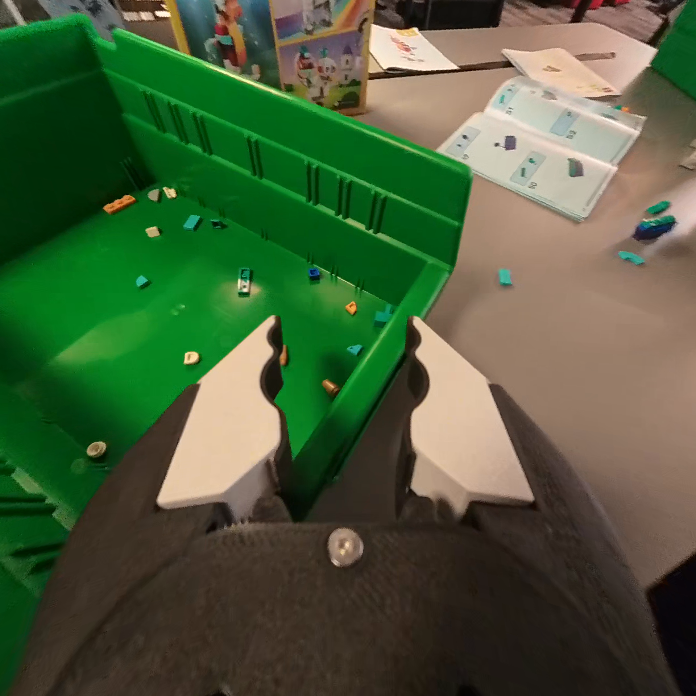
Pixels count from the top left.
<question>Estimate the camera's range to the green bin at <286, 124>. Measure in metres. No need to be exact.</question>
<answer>around 0.17 metres</answer>
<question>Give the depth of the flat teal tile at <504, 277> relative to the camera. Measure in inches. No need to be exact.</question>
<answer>around 10 inches</answer>
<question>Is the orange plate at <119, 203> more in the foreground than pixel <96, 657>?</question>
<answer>no</answer>
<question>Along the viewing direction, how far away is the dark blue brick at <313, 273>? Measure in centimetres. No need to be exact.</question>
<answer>around 22 centimetres</answer>
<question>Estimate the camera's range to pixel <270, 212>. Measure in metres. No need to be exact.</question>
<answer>around 0.22 metres</answer>
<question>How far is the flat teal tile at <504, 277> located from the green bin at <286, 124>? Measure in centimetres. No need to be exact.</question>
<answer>around 19 centimetres</answer>
